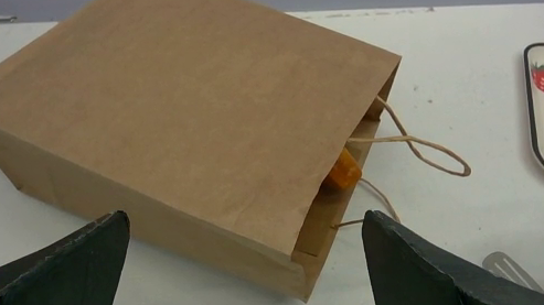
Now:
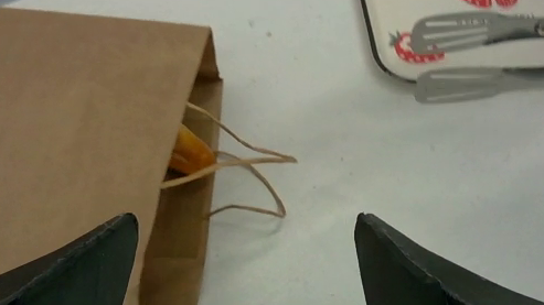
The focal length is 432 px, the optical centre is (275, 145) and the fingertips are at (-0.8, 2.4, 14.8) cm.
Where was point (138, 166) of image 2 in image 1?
[328, 122]
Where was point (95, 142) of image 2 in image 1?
[293, 95]
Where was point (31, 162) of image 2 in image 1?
[234, 95]
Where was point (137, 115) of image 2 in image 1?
[333, 88]
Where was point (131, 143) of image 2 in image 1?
[325, 104]
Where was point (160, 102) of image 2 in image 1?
[354, 86]
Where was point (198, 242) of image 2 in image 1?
[321, 245]
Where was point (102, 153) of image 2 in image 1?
[297, 104]
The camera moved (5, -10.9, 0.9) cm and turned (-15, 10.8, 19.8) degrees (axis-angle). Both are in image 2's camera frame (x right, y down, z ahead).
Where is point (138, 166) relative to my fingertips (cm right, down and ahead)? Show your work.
Match in image 1: (328, 122)
Lens distortion: small
With the camera's turn undone = (328, 122) rotated by (15, -10.8, -19.8) degrees = (216, 3)
Disparity in y = 3 - 166 = -163 px
Pixels from centre = 3 - 145 = -142 px
Depth = (focal length * move down - pixels from centre * move ahead) / disparity = (432 * (-10.9) - (-142) * 0.9) / (-163) = (-4708.8 - (-127.8)) / (-163) = -4581 / (-163) = 28.1 cm
Right of the camera = (x - centre x) * depth / focal length = (138 - 275) * 28.1 / 432 = -8.9 cm
Down from the camera = (y - centre y) * depth / focal length = (166 - 145) * 28.1 / 432 = 1.4 cm
From the fingertips = (right, down, depth) - fingertips = (-8.9, 1.4, 28.1) - (-0.8, 2.4, 14.8) = (-8.1, -1.0, 13.3) cm
If I closed now, would that point be between the fingertips? no
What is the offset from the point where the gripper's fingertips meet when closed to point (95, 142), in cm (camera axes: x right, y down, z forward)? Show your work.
Match in image 1: (293, 95)
Lens distortion: small
With the camera's turn undone = (293, 95) rotated by (15, -10.8, -19.8) degrees = (170, -14)
Disparity in y = -14 - 142 = -156 px
Pixels from centre = -14 - 145 = -159 px
Depth = (focal length * move down - pixels from centre * move ahead) / disparity = (432 * (-10.9) - (-159) * 0.9) / (-156) = (-4708.8 - (-143.1)) / (-156) = -4565.7 / (-156) = 29.3 cm
Right of the camera = (x - centre x) * depth / focal length = (95 - 275) * 29.3 / 432 = -12.2 cm
Down from the camera = (y - centre y) * depth / focal length = (142 - 145) * 29.3 / 432 = -0.2 cm
From the fingertips = (right, down, depth) - fingertips = (-12.2, -0.2, 29.3) - (-0.8, 2.4, 14.8) = (-11.4, -2.6, 14.5) cm
If I closed now, would that point be between the fingertips? no
